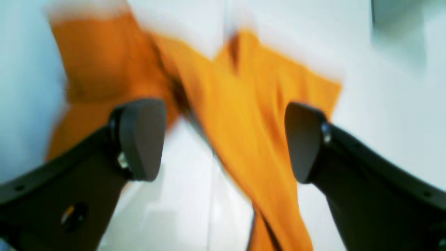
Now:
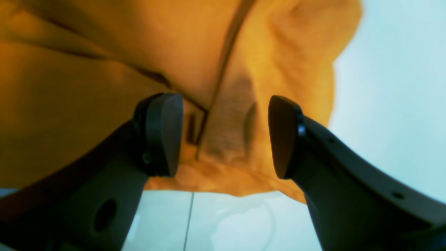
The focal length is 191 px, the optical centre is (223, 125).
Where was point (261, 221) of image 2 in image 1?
out of view
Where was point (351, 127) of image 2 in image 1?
[301, 208]
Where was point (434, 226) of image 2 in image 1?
on the gripper
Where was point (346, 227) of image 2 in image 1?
on the gripper
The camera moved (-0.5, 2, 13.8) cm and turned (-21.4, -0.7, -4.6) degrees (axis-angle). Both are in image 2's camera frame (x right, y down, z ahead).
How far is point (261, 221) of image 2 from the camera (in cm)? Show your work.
In image 1: out of view, so can't triangulate
Depth: about 18.8 cm
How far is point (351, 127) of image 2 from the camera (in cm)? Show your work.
In image 1: (301, 208)
Lens distortion: small
Corrected for the turn = (301, 208) rotated by (21.4, 0.7, 4.6) degrees = (293, 138)
Disparity in x = 293 - 351 = -58 px
Pixels from centre = 293 - 223 = 70 px
Depth = (focal length * move right - pixels from centre * move ahead) / disparity = (191 * (-0.5) - 70 * 13.8) / (-58) = (-95.5 - 966) / (-58) = -1061.5 / (-58) = 18.3 cm
